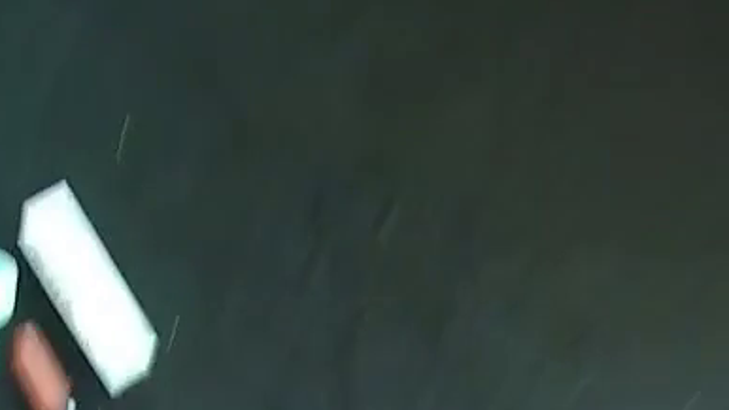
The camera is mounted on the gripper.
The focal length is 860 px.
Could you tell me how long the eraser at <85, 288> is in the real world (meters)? 0.076m
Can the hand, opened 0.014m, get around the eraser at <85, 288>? No
